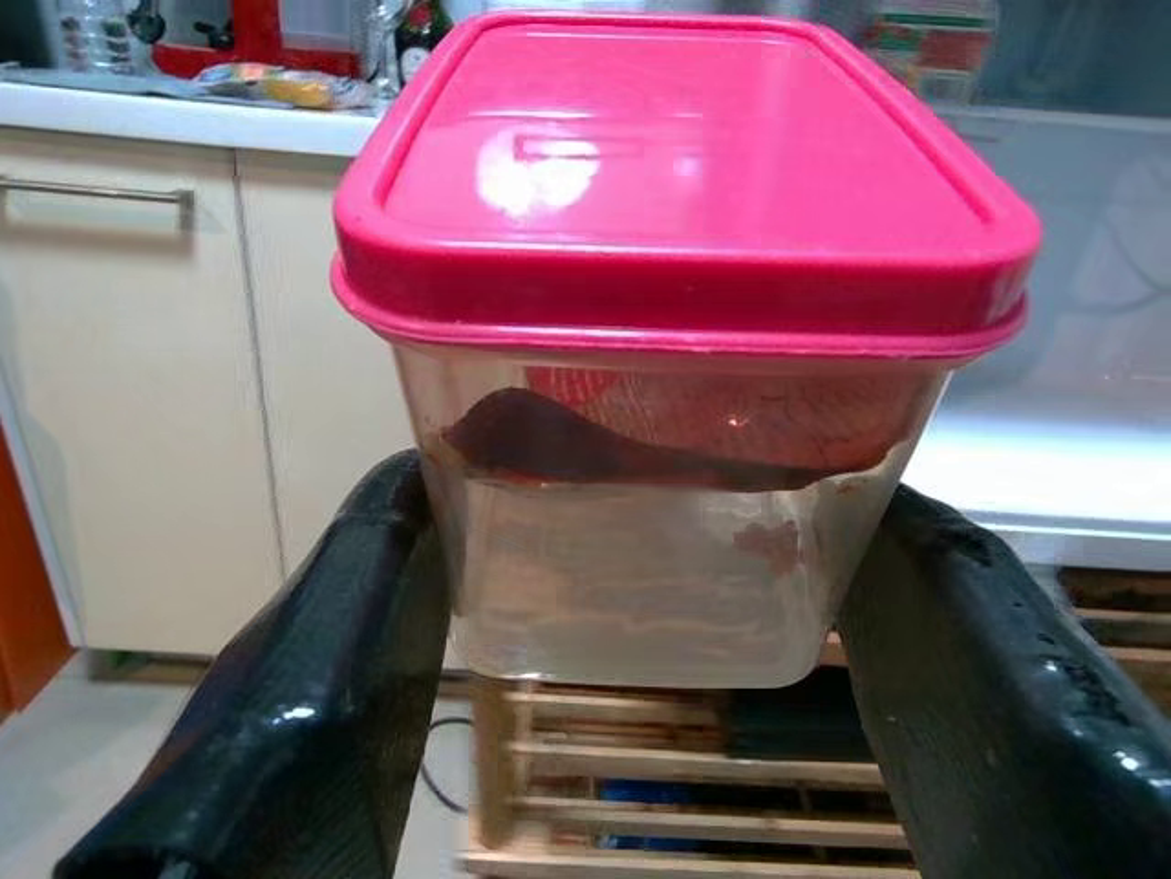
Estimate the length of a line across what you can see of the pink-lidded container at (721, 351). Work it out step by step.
Physical span ≈ 4.8 cm
Edges: (394, 346), (976, 356)
Span in the image = √((976 - 394)² + (356 - 346)²) = 582 px
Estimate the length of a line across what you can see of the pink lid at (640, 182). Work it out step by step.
Physical span ≈ 6.0 cm
Edges: (346, 177), (1010, 190)
Span in the image = √((1010 - 346)² + (190 - 177)²) = 664 px
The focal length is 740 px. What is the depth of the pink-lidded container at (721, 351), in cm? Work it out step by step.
Depth = focal length · physical span / span in the image = 740 · 4.8 / 582 = 6.1 cm
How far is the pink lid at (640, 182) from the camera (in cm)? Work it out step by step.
Depth = focal length · physical span / span in the image = 740 · 6.0 / 664 = 6.7 cm
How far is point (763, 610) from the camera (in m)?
0.09
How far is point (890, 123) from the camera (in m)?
0.08
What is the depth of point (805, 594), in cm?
8.9
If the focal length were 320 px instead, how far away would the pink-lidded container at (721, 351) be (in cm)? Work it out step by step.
Depth = focal length · physical span / span in the image = 320 · 4.8 / 582 = 2.6 cm
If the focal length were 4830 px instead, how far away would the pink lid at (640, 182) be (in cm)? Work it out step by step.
Depth = focal length · physical span / span in the image = 4830 · 6.0 / 664 = 43.6 cm
